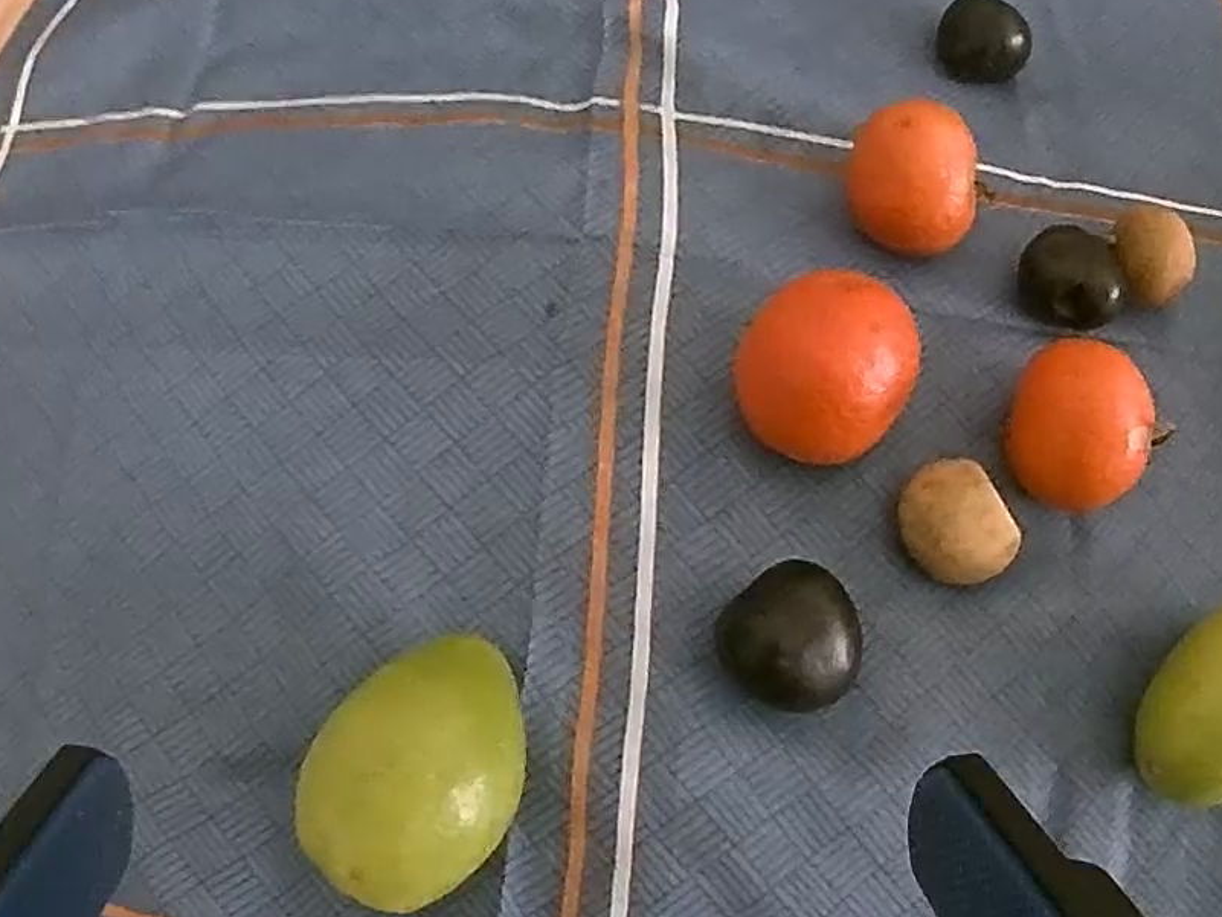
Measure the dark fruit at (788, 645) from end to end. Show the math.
Actual span ≈ 2.6 cm
Edge pixels: (744, 690), (844, 590)
Apparent span = √((844 - 744)² + (690 - 590)²) = 141 px
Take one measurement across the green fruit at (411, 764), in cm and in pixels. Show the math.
Actual span ≈ 3.7 cm
Edge pixels: (345, 698), (496, 849)
Apparent span = √((496 - 345)² + (849 - 698)²) = 214 px
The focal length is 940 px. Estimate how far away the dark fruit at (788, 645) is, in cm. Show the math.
Depth = focal length · actual span / apparent span = 940 · 2.6 / 141 = 17.3 cm
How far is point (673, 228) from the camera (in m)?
0.21
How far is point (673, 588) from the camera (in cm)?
18.2
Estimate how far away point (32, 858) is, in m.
0.08
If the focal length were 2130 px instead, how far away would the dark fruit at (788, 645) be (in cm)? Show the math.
Depth = focal length · actual span / apparent span = 2130 · 2.6 / 141 = 39.3 cm
